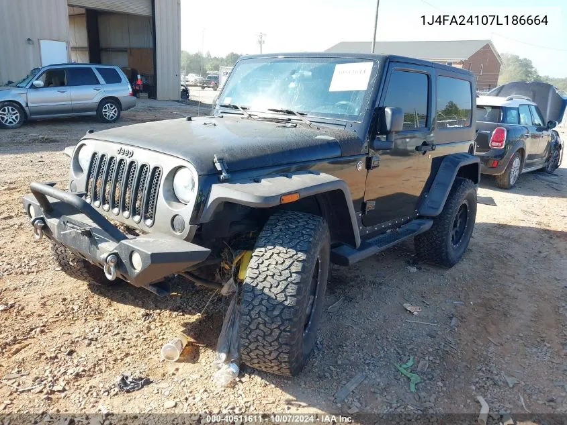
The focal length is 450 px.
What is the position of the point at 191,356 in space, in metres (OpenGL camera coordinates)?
(-0.61, -0.96, -2.99)

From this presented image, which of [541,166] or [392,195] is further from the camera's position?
[541,166]

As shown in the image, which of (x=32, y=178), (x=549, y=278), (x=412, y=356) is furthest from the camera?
(x=32, y=178)

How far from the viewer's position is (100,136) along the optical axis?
320cm

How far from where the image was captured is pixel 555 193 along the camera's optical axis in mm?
9028

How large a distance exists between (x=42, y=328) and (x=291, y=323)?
186 cm

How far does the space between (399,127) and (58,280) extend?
3085mm

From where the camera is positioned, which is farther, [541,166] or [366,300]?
[541,166]

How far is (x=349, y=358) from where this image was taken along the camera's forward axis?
10.2 ft

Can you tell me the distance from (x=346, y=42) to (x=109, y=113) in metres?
45.3

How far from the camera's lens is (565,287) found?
451cm

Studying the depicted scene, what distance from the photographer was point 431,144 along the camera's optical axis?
4278mm

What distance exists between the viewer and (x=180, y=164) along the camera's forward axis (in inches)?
103

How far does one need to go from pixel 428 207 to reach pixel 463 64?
1822 inches

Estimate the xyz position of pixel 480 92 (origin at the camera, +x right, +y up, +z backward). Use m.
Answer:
(16.11, 9.83, -36.57)

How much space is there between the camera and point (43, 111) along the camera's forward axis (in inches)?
476

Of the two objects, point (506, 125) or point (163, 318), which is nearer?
point (163, 318)

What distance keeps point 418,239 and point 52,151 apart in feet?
25.4

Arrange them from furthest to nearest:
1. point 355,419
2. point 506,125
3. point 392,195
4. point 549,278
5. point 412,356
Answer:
point 506,125, point 549,278, point 392,195, point 412,356, point 355,419

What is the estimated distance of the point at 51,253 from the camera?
385cm

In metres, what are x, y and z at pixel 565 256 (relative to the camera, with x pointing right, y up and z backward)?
(3.38, -0.52, -5.37)

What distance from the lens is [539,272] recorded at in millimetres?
4858

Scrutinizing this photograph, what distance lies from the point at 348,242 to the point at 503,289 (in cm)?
206
